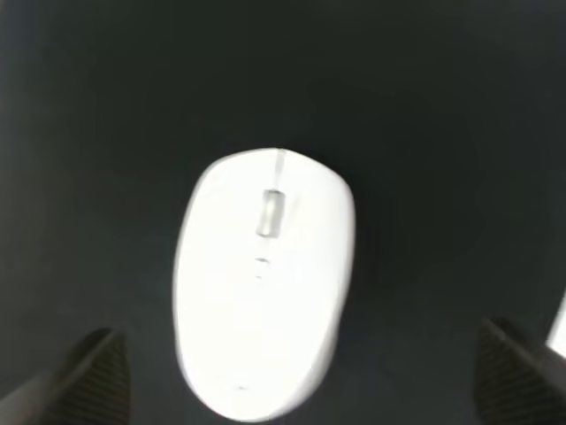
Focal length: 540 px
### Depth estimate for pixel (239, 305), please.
I'd estimate 20.1 centimeters.

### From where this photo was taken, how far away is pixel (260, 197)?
The depth is 20.3 centimeters.

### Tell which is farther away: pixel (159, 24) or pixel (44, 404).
Probably pixel (159, 24).

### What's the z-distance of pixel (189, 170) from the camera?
That's 21.4 centimeters.

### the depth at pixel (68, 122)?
21.4 centimeters or so.

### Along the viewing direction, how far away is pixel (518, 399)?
About 9.9 centimeters from the camera.

